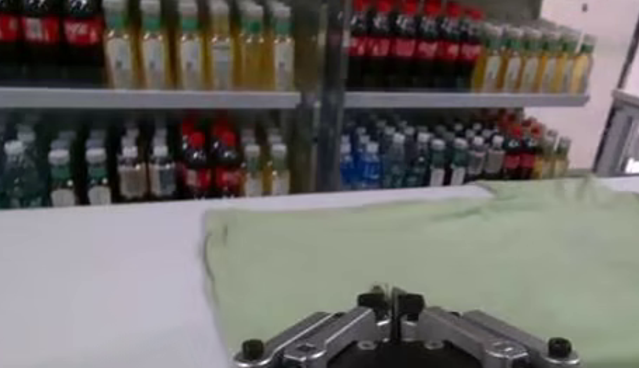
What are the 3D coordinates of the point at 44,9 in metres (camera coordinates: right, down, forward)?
(-0.553, -0.352, 0.986)

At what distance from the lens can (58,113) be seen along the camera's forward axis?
1.266 metres

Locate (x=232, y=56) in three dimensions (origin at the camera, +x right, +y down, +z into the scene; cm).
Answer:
(-20.4, -30.2, 112.7)

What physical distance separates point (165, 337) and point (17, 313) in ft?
0.327

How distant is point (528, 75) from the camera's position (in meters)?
1.374

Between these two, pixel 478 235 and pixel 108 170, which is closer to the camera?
pixel 478 235

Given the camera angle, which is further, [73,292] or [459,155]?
[459,155]

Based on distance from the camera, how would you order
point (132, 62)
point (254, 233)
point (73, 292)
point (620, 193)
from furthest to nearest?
1. point (132, 62)
2. point (620, 193)
3. point (254, 233)
4. point (73, 292)

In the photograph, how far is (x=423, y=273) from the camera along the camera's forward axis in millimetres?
390

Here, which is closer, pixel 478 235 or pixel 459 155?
pixel 478 235

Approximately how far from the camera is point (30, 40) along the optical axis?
99.7 cm

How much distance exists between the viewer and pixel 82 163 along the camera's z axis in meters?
1.184

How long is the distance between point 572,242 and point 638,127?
2458 millimetres

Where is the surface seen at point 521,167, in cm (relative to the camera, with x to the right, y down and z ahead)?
(67.6, -5.4, 149.2)

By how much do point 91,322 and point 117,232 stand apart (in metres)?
0.112

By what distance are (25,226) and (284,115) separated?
998 millimetres

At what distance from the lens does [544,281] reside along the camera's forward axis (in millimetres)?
391

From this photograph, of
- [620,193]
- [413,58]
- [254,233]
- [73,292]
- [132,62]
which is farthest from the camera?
[413,58]

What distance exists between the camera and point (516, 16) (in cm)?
162.9

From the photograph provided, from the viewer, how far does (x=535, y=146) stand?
1461mm

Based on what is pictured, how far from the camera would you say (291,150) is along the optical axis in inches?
51.10

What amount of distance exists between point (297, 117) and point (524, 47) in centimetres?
72.5

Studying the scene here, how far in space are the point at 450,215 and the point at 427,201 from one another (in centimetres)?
3.3
